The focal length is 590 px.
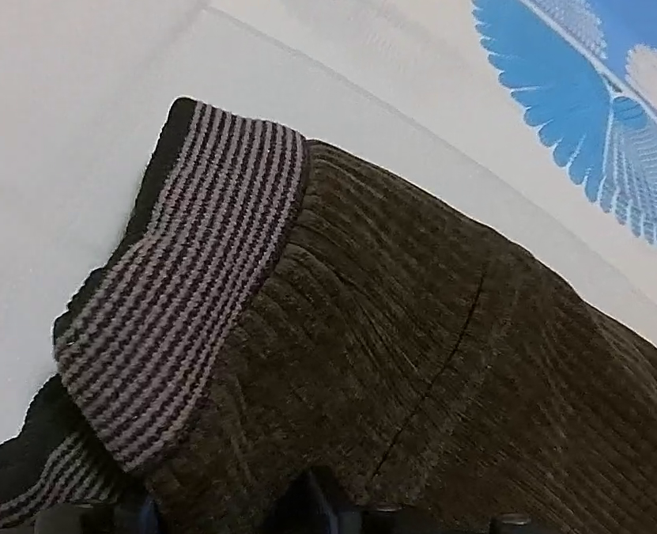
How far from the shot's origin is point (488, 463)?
168 millimetres

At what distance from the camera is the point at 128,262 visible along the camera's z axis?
13.6cm

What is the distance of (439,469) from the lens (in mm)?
160

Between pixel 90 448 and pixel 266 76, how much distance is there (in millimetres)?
189

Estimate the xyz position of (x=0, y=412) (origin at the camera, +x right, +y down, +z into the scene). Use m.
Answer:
(-0.101, 0.044, 0.158)

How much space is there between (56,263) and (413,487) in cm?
13.6

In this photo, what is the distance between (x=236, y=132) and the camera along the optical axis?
0.544 feet

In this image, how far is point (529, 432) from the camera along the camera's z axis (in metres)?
0.176

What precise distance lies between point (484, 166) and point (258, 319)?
0.193 m

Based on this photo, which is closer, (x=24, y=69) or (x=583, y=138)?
(x=24, y=69)

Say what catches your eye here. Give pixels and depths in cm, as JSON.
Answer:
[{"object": "grey-and-black striped waistband", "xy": [179, 289], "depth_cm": 13.6}]

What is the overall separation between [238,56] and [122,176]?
86mm

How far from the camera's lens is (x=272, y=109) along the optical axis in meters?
0.251

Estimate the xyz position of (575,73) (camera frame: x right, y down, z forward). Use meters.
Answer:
(0.181, -0.142, 0.383)

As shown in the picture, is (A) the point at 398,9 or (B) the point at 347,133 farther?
(A) the point at 398,9

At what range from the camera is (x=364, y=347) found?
0.157 meters

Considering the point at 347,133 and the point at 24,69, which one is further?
the point at 347,133

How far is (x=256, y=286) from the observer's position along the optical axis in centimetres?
14.4
